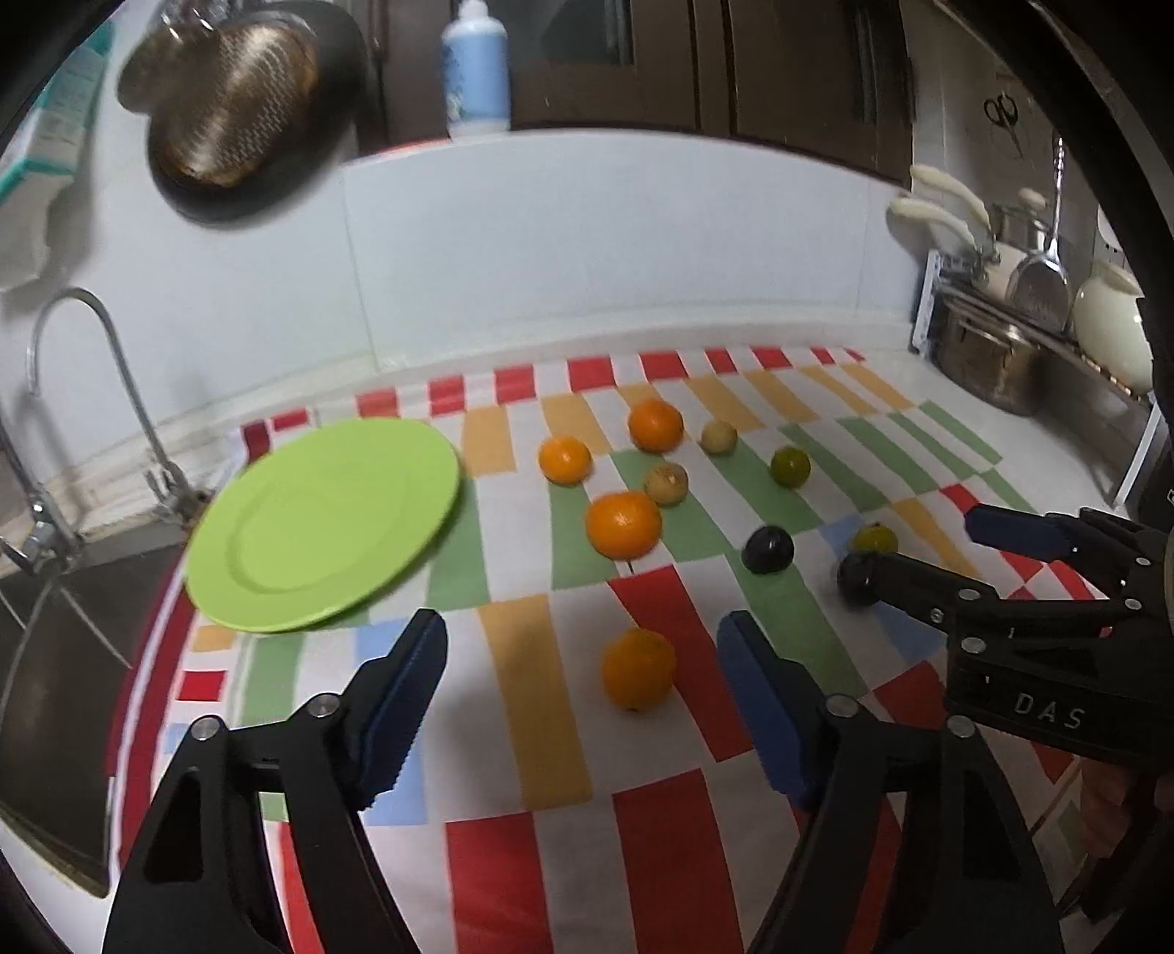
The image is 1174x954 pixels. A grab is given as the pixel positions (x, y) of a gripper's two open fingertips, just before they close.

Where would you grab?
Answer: [[744, 457], [834, 494]]

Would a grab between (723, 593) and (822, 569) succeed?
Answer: No

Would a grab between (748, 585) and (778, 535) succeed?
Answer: Yes

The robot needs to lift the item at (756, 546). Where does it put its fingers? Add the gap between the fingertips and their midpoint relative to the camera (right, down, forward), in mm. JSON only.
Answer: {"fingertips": [[713, 565], [812, 551]], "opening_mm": 62, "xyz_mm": [101, 33, 234]}

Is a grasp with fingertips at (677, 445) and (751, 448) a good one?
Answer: No

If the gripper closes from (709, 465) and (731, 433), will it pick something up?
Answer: Yes

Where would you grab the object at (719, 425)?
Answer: [[693, 431], [739, 467]]

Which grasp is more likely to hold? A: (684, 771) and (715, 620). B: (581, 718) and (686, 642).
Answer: B

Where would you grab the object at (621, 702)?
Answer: [[577, 673], [697, 683]]

